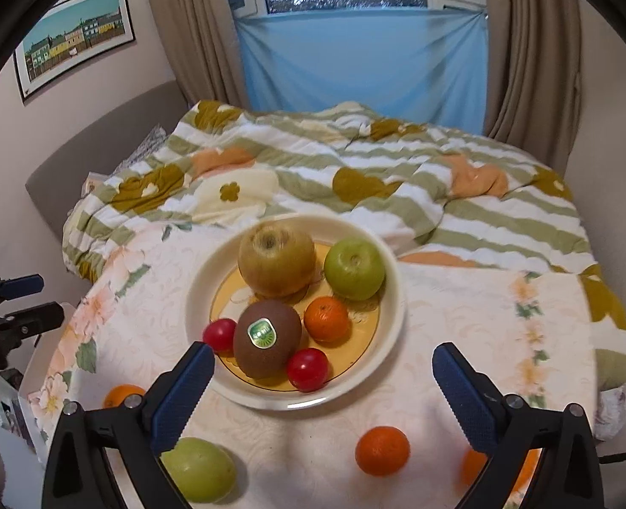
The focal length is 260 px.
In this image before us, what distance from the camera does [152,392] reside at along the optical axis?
0.218ft

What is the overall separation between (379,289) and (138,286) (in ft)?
1.007

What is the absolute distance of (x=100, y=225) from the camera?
2.407 feet

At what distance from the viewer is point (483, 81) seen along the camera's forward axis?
2.812 ft

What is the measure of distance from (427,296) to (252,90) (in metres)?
1.599

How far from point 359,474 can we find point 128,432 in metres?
0.163

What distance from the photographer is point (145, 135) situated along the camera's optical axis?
1129mm

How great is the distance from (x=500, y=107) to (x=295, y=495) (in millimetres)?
1402

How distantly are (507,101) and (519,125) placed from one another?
0.413 ft

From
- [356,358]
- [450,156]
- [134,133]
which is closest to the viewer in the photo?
[356,358]

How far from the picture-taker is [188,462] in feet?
0.377

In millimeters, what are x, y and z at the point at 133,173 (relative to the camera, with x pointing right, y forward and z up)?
(-749, 868, 352)

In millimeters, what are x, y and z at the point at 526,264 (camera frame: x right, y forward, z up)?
(414, 381, -11)

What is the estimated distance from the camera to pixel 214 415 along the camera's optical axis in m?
0.178

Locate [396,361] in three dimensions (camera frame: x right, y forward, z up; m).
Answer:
(0.067, 0.192, -0.086)

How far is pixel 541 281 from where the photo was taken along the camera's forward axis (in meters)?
0.207

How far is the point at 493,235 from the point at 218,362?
60.9 centimetres

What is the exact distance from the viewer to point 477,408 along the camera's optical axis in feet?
0.200

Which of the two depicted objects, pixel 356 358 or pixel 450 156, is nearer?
pixel 356 358

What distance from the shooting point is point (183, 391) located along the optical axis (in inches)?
2.98

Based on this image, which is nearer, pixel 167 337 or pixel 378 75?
pixel 167 337

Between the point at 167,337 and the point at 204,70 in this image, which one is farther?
the point at 204,70

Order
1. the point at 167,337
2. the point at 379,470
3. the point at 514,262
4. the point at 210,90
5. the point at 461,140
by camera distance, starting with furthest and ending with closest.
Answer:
the point at 210,90, the point at 461,140, the point at 514,262, the point at 167,337, the point at 379,470
